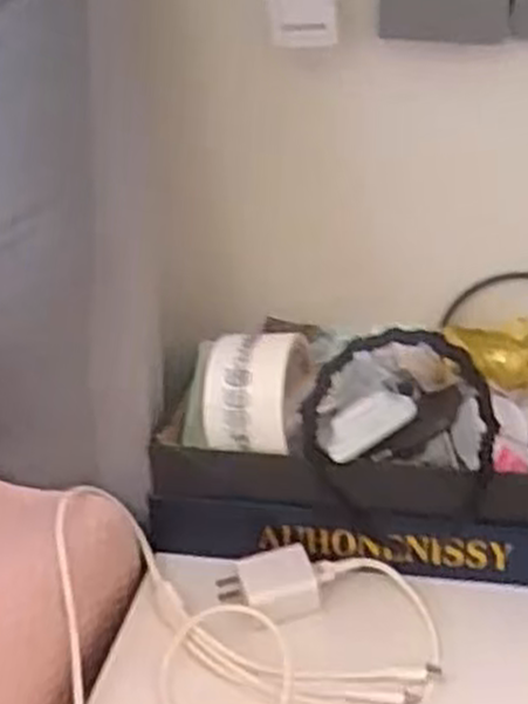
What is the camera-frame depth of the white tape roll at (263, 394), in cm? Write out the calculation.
Edge pixels: (256, 333), (257, 453)
Actual span across the line of sight ~ 8.9 cm
Span in pixels = sqrt((257 - 256)**2 + (453 - 333)**2) = 120 px
Focal length ~ 900 px
Depth = focal length * actual span / span in pixels = 900 * 8.9 / 120 = 66.8 cm
